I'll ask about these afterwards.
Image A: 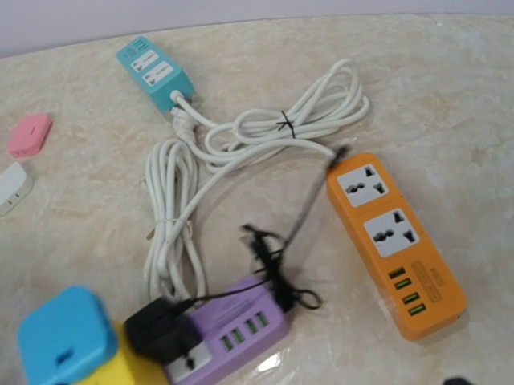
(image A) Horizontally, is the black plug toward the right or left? Left
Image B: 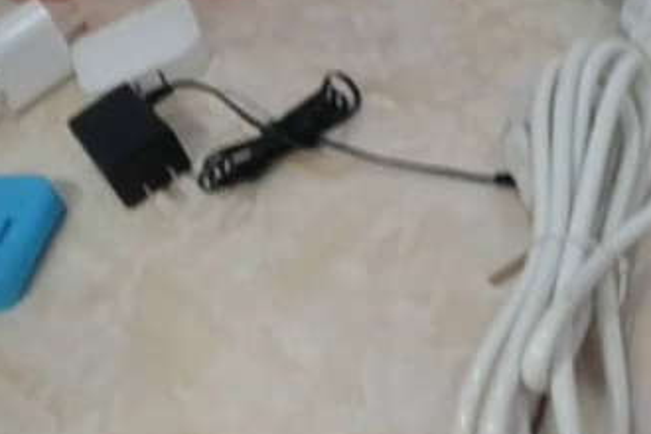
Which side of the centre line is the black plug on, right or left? Left
